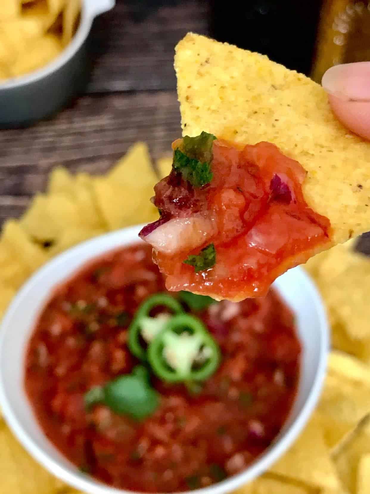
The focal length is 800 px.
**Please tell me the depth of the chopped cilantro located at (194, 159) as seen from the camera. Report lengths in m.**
about 0.199 m

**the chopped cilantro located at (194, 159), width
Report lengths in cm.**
about 0.9 cm

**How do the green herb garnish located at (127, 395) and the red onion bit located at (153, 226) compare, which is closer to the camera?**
the red onion bit

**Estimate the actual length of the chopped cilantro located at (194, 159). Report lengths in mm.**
about 13 mm

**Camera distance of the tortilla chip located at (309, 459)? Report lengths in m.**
about 0.282 m

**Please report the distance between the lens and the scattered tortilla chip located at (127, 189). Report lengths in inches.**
about 13.3 in

